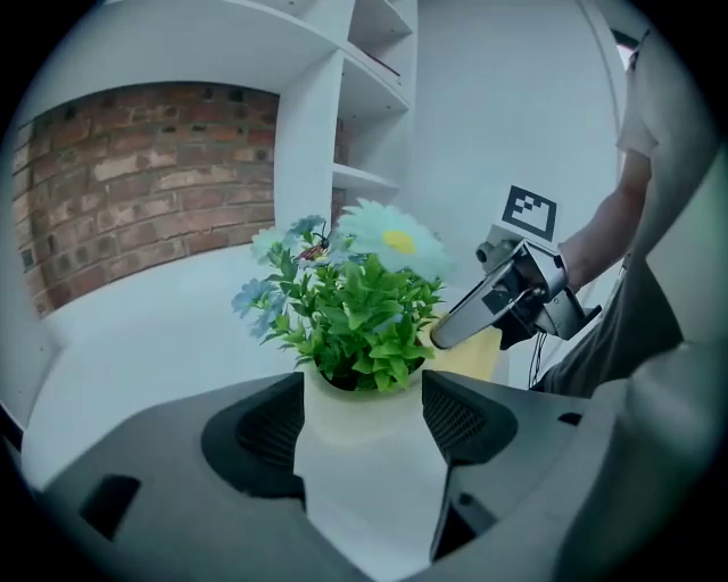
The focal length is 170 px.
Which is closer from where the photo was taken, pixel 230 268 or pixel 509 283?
pixel 509 283

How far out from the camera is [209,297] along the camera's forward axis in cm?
30.3

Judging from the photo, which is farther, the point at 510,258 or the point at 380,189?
the point at 380,189

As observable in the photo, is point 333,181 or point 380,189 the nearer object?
point 333,181

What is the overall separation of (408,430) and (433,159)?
56.5cm

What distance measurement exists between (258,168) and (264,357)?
0.52m

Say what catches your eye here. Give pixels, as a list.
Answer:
- flower pot (362,415)

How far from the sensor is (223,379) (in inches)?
6.49

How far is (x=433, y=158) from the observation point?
0.38 metres

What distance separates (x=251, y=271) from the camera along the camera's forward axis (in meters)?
0.42

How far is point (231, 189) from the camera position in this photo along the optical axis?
0.36m

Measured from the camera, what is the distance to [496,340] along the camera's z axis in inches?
5.79

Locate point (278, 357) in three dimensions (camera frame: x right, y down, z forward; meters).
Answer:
(-0.120, 0.093, 0.212)

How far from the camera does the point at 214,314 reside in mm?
262

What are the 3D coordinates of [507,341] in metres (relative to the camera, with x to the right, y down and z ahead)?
(0.167, 0.061, 0.163)

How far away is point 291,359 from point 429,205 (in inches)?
19.15

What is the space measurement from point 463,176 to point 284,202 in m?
0.46

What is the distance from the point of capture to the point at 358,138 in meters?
0.47
